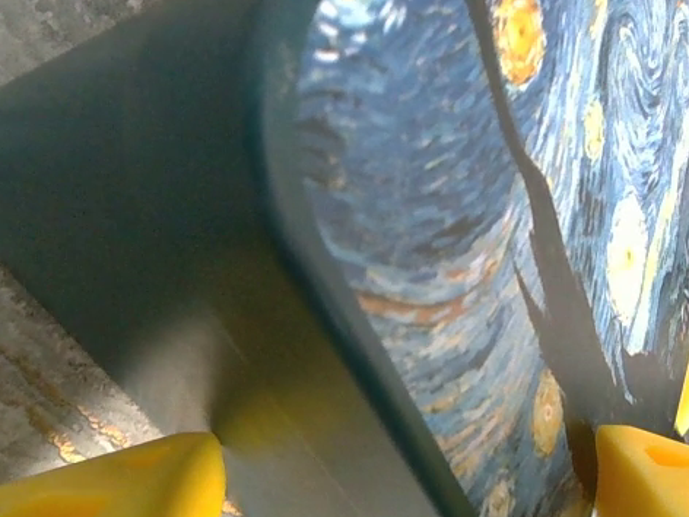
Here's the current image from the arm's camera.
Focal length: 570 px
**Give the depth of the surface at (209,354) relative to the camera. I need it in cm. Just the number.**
6.8

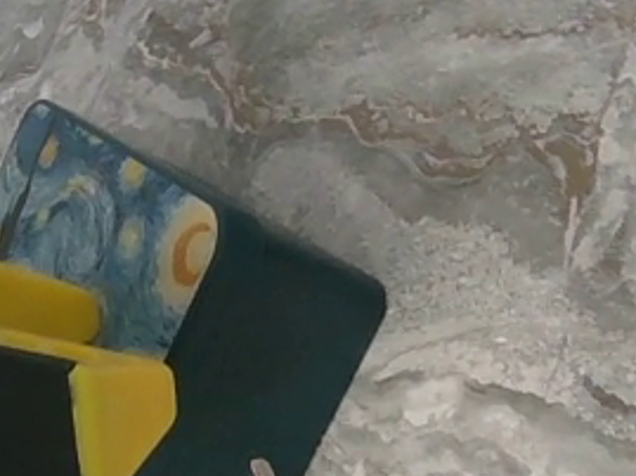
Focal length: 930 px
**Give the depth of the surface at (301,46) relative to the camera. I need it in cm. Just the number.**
40.2

